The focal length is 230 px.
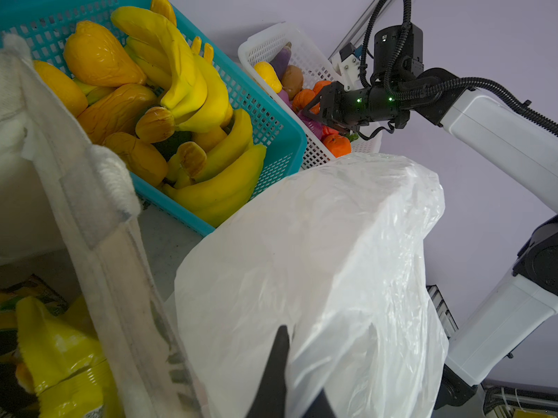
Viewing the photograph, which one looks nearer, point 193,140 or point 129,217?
point 129,217

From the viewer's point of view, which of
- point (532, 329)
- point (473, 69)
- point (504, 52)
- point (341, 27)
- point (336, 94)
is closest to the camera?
point (532, 329)

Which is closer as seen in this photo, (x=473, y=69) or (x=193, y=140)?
(x=193, y=140)

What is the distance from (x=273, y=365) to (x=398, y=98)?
38.9 cm

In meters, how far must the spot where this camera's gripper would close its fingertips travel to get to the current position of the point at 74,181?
0.12

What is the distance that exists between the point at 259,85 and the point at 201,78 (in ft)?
0.46

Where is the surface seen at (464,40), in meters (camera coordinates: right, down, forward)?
(0.427, -0.361, 0.509)

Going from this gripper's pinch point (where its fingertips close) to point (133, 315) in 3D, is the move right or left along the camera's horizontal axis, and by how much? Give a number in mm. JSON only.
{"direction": "left", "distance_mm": 73}

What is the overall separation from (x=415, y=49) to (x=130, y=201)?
0.42 m

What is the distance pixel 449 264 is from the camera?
2.115 ft

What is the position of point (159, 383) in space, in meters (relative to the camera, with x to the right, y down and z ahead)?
(-0.054, 0.075, 0.113)

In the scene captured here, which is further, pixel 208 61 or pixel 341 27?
pixel 341 27

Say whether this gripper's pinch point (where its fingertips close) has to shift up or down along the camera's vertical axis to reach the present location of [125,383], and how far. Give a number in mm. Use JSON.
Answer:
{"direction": "down", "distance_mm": 34}

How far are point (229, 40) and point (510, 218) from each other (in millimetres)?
760

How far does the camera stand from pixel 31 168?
0.15 m

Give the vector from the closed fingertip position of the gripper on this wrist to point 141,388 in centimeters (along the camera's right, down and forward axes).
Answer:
(-7.1, 3.2, 2.5)

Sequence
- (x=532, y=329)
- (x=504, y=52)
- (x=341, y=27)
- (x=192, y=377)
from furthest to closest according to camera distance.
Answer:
1. (x=341, y=27)
2. (x=504, y=52)
3. (x=532, y=329)
4. (x=192, y=377)

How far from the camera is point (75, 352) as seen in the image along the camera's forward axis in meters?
0.16

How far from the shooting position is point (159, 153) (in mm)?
306

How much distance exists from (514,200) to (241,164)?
0.62 meters

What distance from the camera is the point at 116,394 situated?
0.527 feet

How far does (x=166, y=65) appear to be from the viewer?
33.6cm

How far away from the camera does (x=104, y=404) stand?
0.16m

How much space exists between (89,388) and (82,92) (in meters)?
0.30

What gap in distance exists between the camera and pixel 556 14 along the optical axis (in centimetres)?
40.3

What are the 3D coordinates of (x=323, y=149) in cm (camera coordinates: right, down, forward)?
(8.7, -10.8, 45.1)

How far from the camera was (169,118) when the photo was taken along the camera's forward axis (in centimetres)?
28.9
